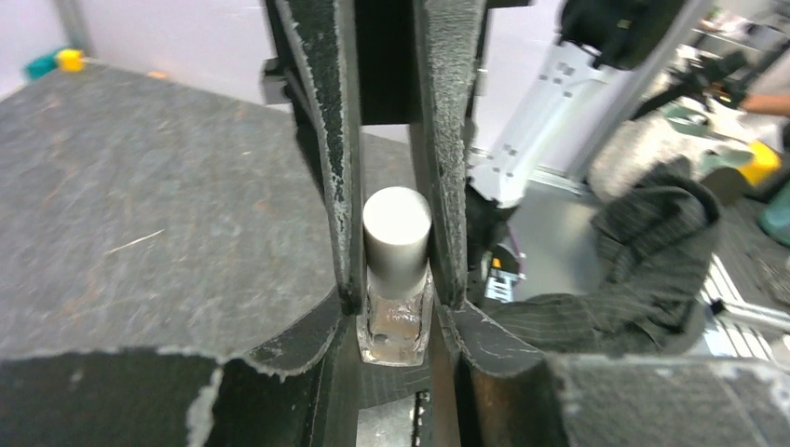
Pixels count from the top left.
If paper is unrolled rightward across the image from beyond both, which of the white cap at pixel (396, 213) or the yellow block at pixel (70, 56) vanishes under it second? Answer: The white cap
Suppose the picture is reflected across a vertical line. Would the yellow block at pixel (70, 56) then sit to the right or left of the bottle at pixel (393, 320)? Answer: Right
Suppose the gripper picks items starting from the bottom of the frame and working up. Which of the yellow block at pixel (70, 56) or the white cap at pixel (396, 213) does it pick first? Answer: The white cap
